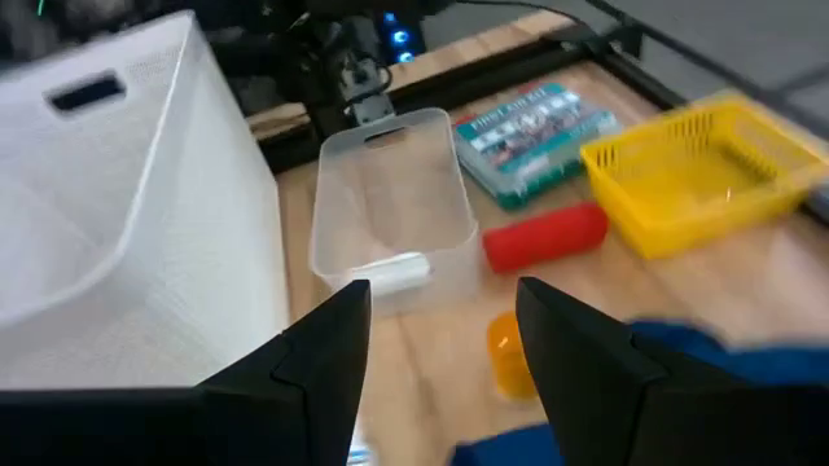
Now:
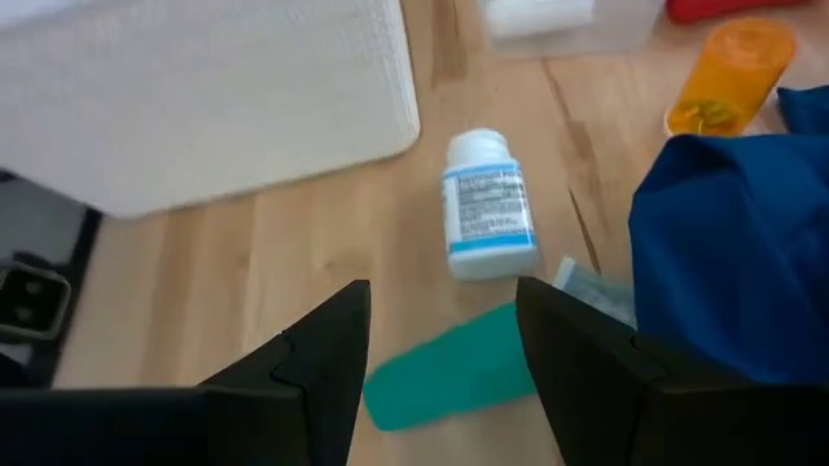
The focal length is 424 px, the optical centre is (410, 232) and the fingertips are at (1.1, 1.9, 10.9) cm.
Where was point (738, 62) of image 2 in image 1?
[511, 347]
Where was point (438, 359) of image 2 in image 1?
out of view
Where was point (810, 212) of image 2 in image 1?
out of view
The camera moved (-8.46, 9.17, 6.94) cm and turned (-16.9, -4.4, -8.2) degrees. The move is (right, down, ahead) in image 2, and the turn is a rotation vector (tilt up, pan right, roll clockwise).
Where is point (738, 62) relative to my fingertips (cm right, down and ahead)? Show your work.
Same point in image 1: (511, 347)
Lens distortion: small
With the camera's turn undone = (511, 347) rotated by (16.9, 4.4, 8.2) degrees = (533, 236)
Disparity in x = 533 - 738 = -205 px
Pixels from centre = 533 - 410 = 123 px
Depth = (focal length * move right - pixels from centre * move ahead) / disparity = (424 * (-8.46) - 123 * 6.94) / (-205) = (-3587.04 - 853.62) / (-205) = -4440.66 / (-205) = 21.7 cm
Right of the camera: about 17.1 cm
Down from the camera: about -8.8 cm
From the fingertips = (right, down, depth) - fingertips = (17.1, -8.8, 21.7) - (1.1, 1.9, 10.9) = (16.0, -10.7, 10.8) cm
Is that point where the fingertips would close? no
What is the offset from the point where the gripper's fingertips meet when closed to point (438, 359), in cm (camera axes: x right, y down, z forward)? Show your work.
Same point in image 1: out of view, so can't triangulate
Depth by eye: about 22.9 cm
Right of the camera = (x - centre x) * depth / focal length = (438 - 410) * 22.9 / 424 = 1.5 cm
Down from the camera = (y - centre y) * depth / focal length = (359 - 232) * 22.9 / 424 = 6.9 cm
From the fingertips = (right, down, depth) - fingertips = (1.5, 6.9, 22.9) - (1.1, 1.9, 10.9) = (0.4, 5.0, 12.0) cm
Is that point where the fingertips would close? no
